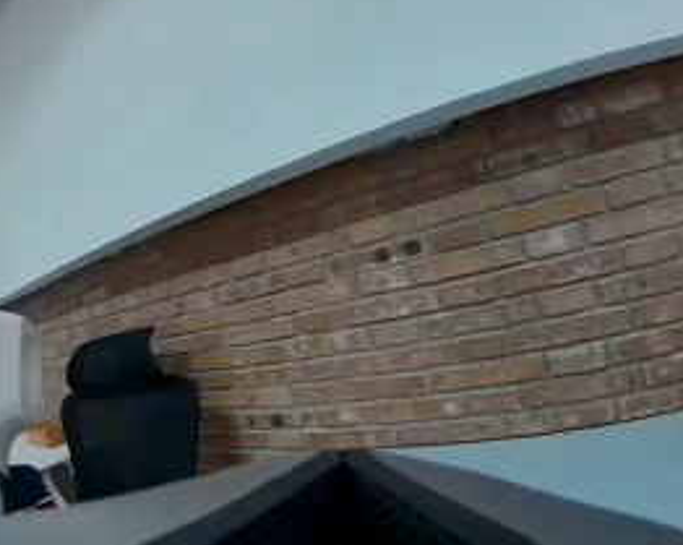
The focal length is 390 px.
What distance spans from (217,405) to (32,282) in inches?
38.16

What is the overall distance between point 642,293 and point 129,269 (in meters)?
1.42

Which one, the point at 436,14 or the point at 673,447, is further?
the point at 436,14

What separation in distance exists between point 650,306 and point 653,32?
491mm

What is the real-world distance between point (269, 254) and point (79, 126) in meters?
0.85

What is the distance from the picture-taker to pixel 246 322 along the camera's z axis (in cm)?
103.0

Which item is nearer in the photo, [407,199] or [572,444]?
[572,444]

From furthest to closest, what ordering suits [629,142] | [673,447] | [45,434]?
[45,434] → [629,142] → [673,447]

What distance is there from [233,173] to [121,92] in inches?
22.14

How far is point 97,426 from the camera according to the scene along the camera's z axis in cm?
101.1

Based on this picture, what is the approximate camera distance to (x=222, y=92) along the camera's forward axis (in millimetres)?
865

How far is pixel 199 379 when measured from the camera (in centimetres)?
112.0

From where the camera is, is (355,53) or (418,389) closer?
(355,53)

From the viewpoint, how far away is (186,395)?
96.0cm

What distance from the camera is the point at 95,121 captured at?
1.11m

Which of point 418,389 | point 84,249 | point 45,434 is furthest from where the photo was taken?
point 45,434

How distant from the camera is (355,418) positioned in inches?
35.58

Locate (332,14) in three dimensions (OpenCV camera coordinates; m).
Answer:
(-0.022, -0.539, 0.734)

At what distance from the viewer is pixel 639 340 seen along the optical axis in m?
0.64

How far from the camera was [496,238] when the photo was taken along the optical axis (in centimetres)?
75.3

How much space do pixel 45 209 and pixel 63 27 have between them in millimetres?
739

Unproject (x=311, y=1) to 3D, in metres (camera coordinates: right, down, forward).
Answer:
(-0.068, -0.588, 0.753)

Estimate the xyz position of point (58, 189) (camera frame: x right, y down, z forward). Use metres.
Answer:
(-1.008, -0.293, 1.221)
